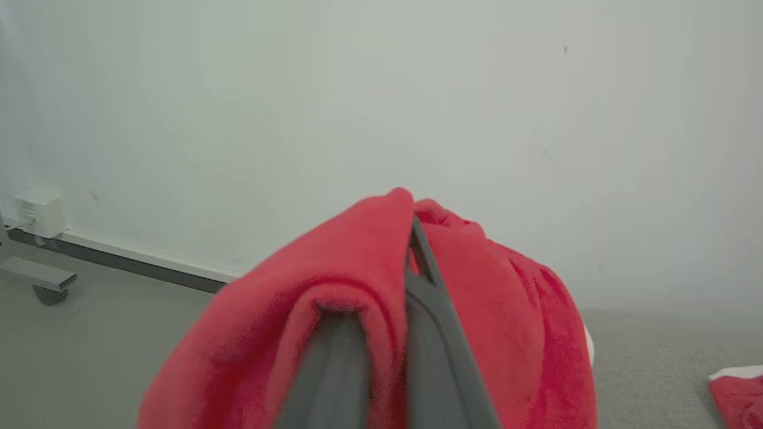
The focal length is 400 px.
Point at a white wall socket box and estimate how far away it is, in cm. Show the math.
Location: (40, 210)
Opposite edges: (36, 189), (45, 238)
Size in pixels = sqrt((45 - 36)^2 + (238 - 189)^2) = 50 px
Real size: about 11.4 cm
Depth = focal length * real size / size in pixels = 400 * 11.4 / 50 = 91.2 cm
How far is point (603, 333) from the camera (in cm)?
41.1
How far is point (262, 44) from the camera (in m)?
0.65
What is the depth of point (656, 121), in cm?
56.8
